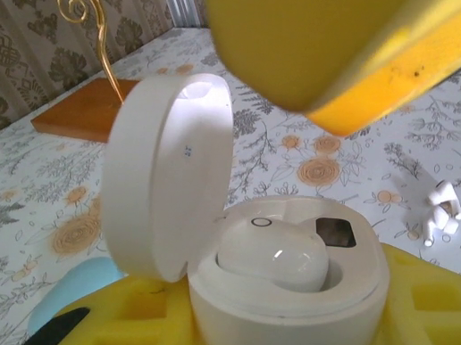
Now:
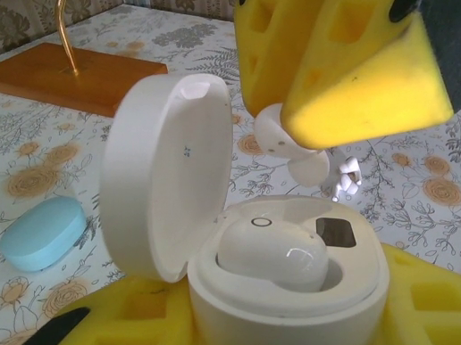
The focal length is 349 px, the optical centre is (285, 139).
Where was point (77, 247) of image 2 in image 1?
hidden
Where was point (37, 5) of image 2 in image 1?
[92, 42]
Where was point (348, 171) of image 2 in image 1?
[441, 200]
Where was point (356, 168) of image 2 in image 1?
[453, 196]
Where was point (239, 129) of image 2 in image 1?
[298, 154]
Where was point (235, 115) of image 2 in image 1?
[292, 137]
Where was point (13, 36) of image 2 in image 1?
[72, 75]
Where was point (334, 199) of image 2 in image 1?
[427, 242]
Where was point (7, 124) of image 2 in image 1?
[59, 168]
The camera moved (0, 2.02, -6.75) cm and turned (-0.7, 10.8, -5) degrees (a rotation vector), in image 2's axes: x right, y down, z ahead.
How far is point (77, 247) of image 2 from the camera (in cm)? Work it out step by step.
Match in image 1: hidden, so can't triangulate
Depth ≈ 27.6 cm
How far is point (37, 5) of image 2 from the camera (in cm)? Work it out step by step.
Match in image 1: (92, 42)
Lens distortion: small
With the camera's turn undone = (92, 42) rotated by (0.7, -10.8, 5) degrees = (5, 2)
Shift in x = 5 − 37 = -32 px
Pixels from centre = 5 − 285 = -280 px
Depth = (focal length × move right − pixels from centre × move ahead) / shift = (349 × 0 − (-280) × (-6.75)) / (-32) = (0 − 1890) / (-32) = -1890 / (-32) = 59.1 cm
